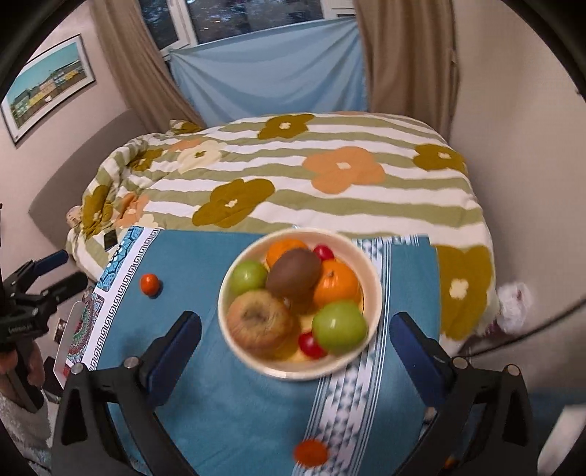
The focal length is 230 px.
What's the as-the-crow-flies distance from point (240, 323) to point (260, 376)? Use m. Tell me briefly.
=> The segment joining point (240, 323) and point (260, 376) has a length of 0.08 m.
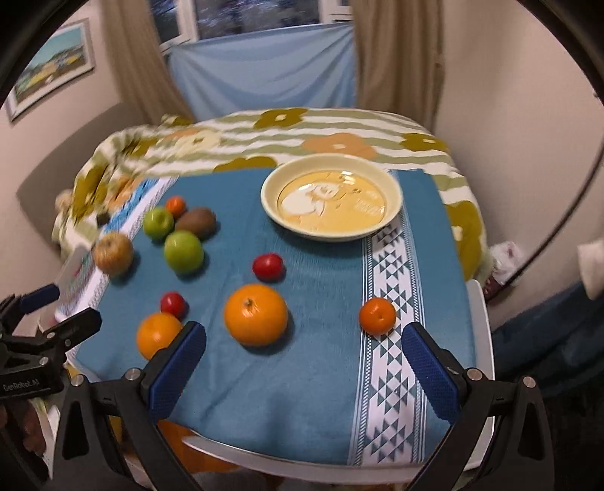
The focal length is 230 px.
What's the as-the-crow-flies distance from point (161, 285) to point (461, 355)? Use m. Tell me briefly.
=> The segment joining point (161, 285) and point (461, 355) has a length of 0.37 m.
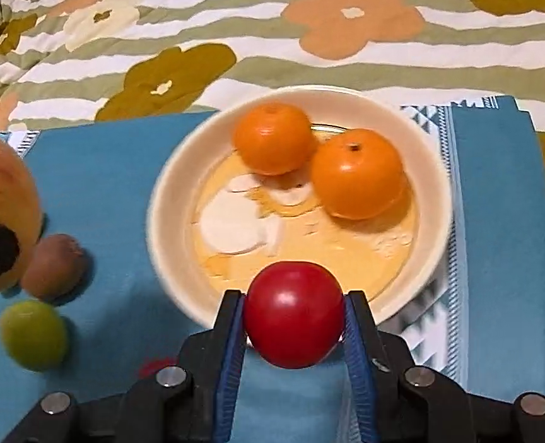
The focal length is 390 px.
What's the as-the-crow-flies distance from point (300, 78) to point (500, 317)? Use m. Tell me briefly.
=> The segment joining point (300, 78) and point (500, 317) has a length of 0.53 m.
